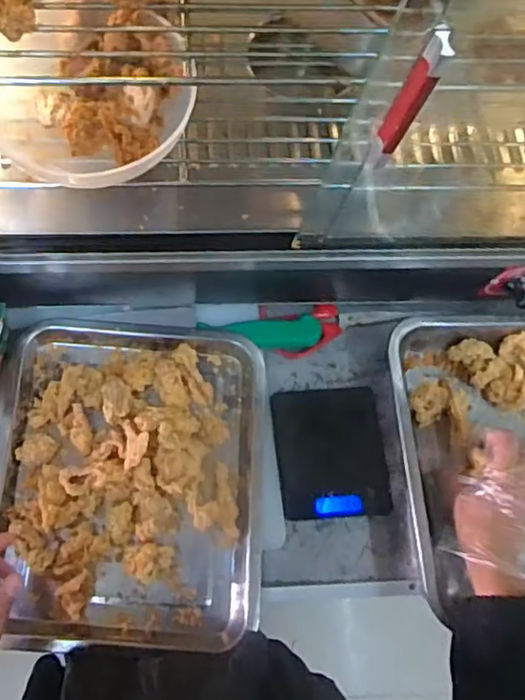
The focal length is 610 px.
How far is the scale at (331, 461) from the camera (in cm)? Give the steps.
Endpoints: (331, 388), (331, 518)
True size: about 12.9 cm
Size in the image = 518 - 388 = 130 px
Depth = focal length * true size / size in the image = 610 * 12.9 / 130 = 60.5 cm
